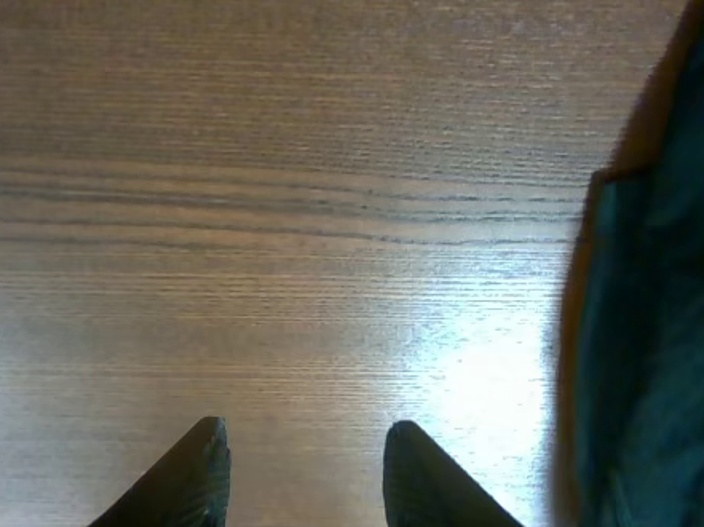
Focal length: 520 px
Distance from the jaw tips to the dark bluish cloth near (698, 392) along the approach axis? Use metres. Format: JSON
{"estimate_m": 0.098}
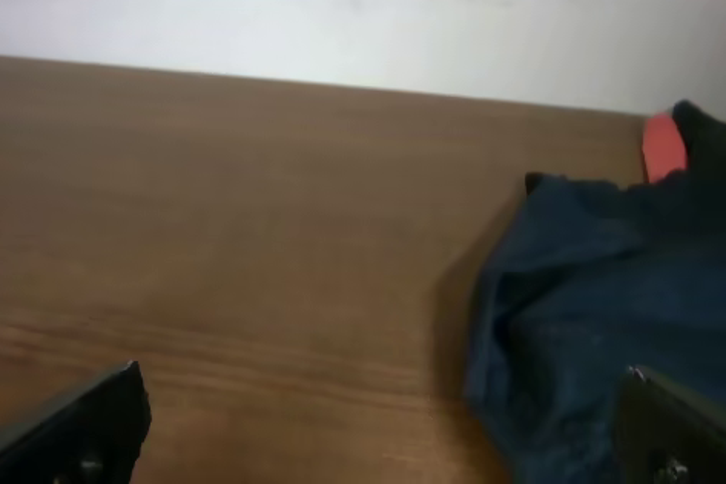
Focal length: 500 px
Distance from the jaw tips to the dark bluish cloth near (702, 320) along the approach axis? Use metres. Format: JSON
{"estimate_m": 0.168}
